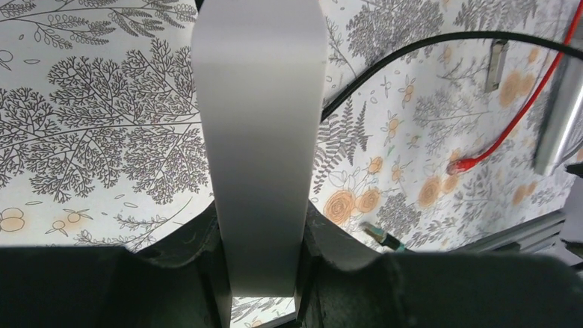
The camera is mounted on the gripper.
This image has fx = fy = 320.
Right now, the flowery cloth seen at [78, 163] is 118 mm from the gripper tips.
